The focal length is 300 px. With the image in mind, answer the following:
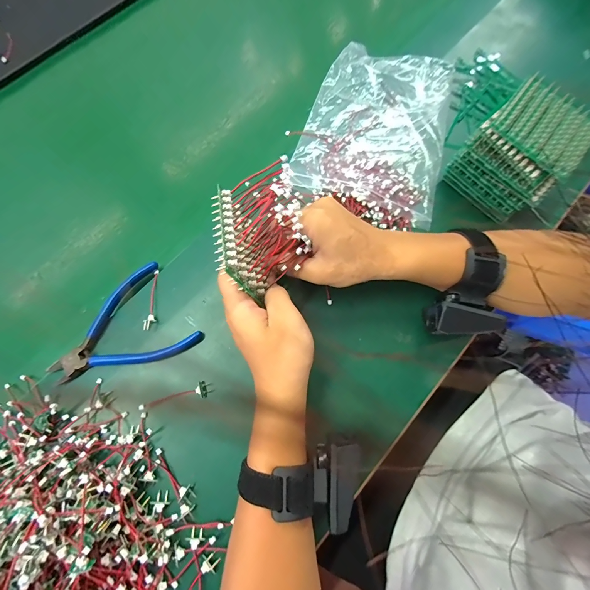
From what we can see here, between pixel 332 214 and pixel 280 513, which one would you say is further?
pixel 332 214

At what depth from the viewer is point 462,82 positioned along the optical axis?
0.41 m

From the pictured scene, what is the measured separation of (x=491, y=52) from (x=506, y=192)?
259mm

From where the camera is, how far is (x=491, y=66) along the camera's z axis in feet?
1.37

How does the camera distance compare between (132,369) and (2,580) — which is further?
(132,369)

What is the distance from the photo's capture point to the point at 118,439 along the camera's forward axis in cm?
27.6

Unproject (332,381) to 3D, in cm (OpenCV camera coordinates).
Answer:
(3.7, 8.5, 29.8)

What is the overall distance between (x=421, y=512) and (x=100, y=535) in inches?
14.48

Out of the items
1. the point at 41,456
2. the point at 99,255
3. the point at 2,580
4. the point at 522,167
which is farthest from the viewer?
the point at 99,255

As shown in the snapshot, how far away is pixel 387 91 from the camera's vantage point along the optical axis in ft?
1.30

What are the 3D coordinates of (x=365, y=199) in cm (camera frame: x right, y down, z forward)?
(7.9, -10.7, 34.0)

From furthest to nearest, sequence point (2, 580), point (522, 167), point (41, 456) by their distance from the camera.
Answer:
point (522, 167), point (41, 456), point (2, 580)

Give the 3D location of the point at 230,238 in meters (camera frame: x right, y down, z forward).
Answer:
(-0.049, -0.042, 0.226)

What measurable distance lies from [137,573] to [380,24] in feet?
5.05

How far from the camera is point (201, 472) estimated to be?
27.8 centimetres

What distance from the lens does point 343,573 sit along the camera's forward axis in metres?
0.41

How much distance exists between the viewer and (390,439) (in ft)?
0.91

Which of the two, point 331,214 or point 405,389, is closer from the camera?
point 331,214

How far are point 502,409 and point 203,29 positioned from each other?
80.4cm

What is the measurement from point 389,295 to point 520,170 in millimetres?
175

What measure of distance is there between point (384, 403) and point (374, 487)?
222 mm

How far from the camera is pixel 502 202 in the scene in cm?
32.8

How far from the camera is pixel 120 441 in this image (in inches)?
10.80
